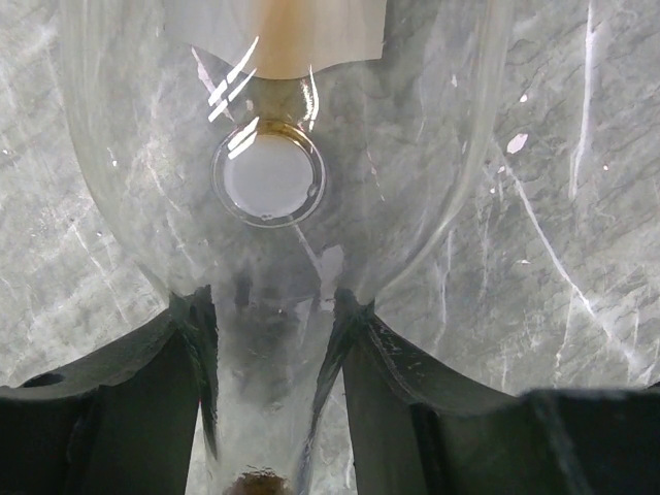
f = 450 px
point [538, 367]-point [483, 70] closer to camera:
point [483, 70]
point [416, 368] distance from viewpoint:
0.09 m
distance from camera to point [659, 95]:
0.17 m
